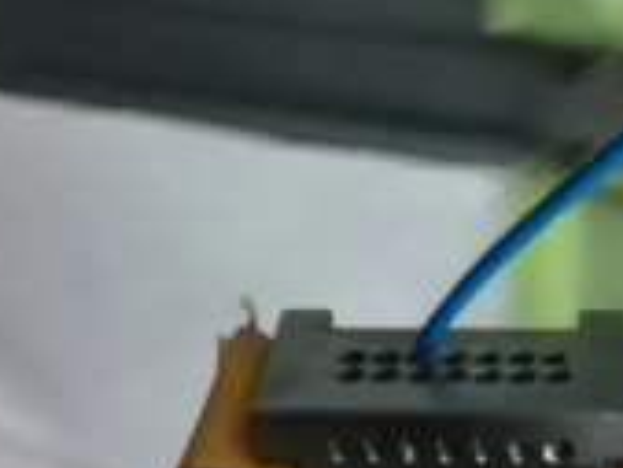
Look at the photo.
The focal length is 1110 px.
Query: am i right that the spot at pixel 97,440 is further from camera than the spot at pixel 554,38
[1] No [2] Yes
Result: 2
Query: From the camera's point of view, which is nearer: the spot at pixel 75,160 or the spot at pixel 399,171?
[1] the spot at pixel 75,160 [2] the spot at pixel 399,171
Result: 2
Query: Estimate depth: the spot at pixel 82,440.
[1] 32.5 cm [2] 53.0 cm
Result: 2
